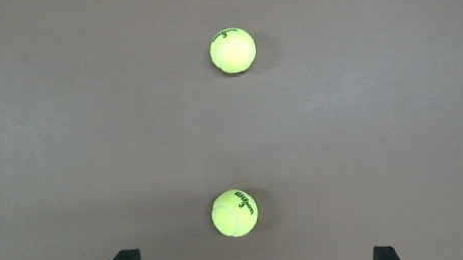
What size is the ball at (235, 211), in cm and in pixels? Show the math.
True size ≈ 6.5 cm
Endpoints: (235, 190), (235, 236)
Size in pixels = 236 - 190 = 46 px
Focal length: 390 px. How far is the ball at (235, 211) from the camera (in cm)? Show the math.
Distance from the camera = focal length · true size / size in pixels = 390 · 6.5 / 46 = 55.1 cm
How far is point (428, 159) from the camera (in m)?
0.625
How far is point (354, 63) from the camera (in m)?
0.631
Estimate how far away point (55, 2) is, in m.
0.635
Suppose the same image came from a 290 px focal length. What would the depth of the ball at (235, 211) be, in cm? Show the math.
Distance from the camera = focal length · true size / size in pixels = 290 · 6.5 / 46 = 41.0 cm
